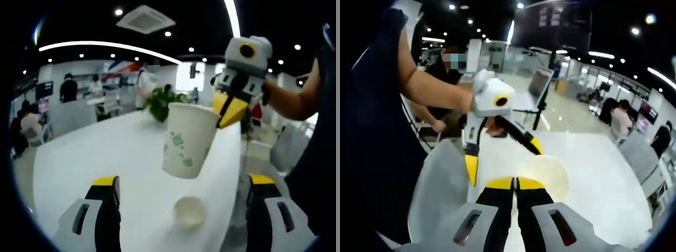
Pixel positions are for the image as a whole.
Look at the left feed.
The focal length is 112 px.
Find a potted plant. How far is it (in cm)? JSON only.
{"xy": [164, 102], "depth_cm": 73.6}
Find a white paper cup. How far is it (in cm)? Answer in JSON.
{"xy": [188, 140], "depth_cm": 11.7}
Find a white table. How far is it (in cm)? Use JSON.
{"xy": [99, 157], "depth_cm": 44.8}
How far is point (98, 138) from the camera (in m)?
0.612
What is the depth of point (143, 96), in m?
1.483
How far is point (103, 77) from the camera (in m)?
3.776
